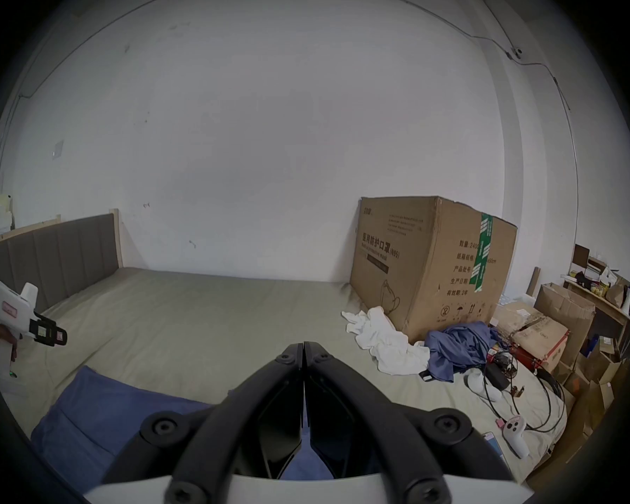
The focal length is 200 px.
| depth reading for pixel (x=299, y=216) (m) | 1.038 |
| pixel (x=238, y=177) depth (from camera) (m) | 0.943 |
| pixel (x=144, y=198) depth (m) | 0.870 |
